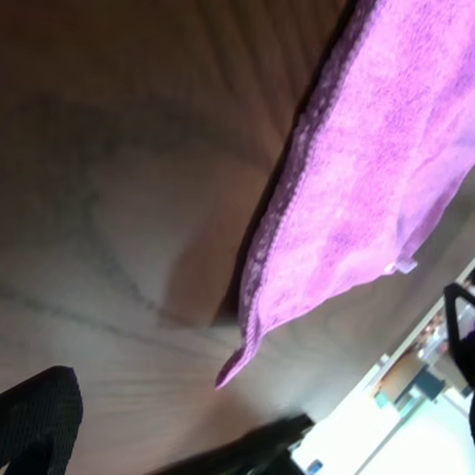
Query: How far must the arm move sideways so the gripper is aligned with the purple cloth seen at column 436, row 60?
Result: Approximately 7.1 cm to the right.
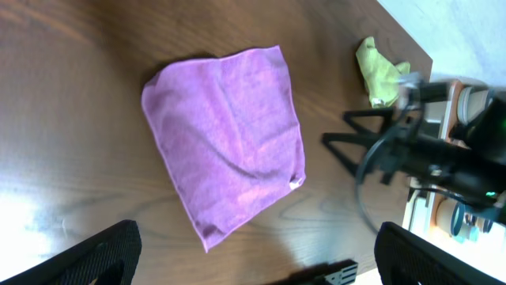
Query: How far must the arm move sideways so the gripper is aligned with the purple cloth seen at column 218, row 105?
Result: Approximately 6.0 cm to the left.
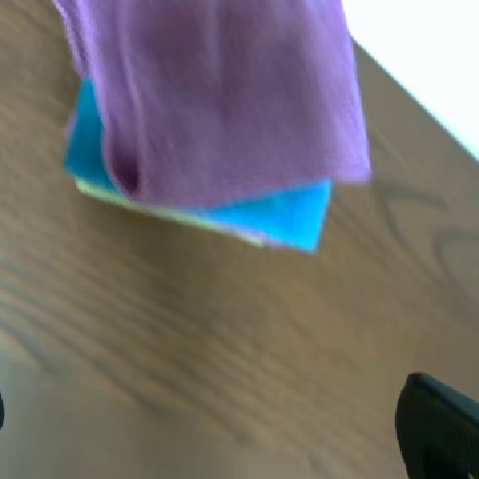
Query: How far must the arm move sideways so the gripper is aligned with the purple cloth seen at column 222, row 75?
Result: Approximately 1.4 cm to the right.
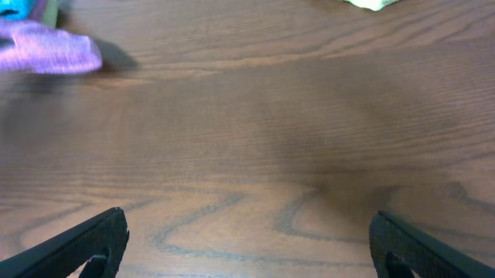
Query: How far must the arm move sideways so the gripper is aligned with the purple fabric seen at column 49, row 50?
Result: Approximately 26.6 cm to the left.
